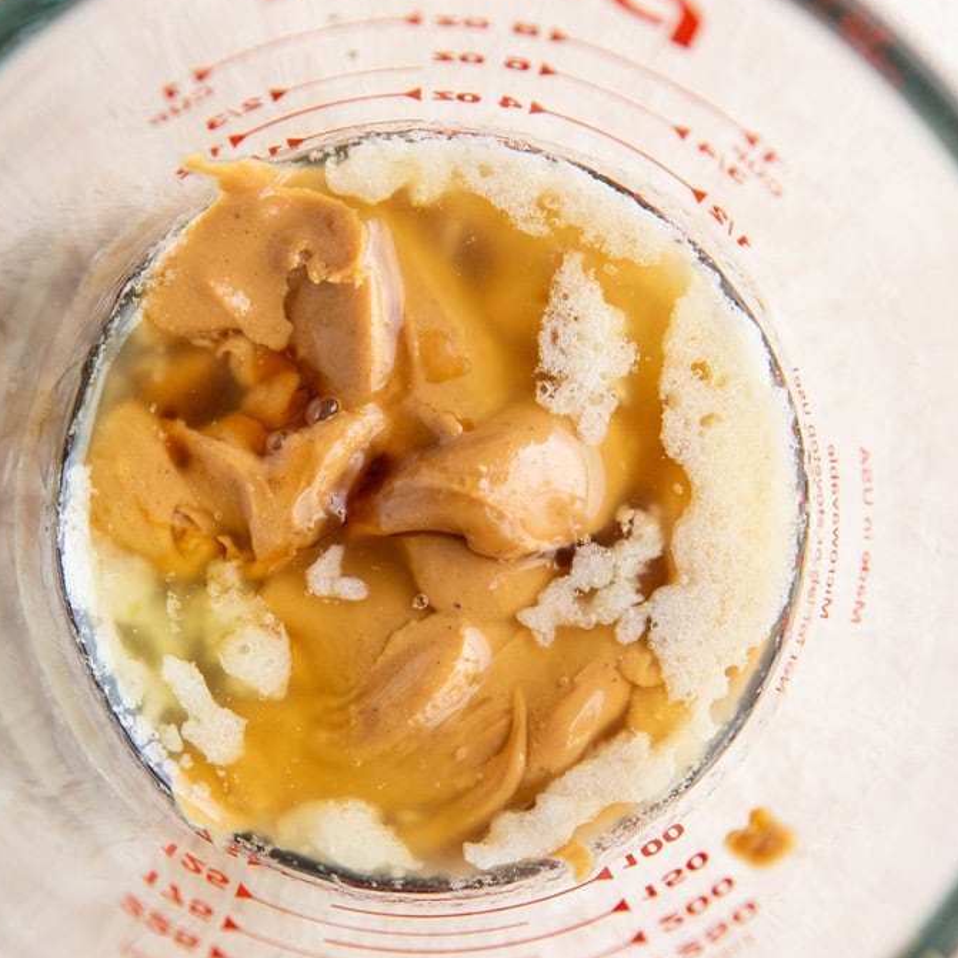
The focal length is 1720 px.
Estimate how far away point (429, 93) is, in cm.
16.4
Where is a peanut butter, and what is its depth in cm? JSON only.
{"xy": [429, 503], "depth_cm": 15.4}
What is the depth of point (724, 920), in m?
0.15
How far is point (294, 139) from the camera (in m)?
0.17
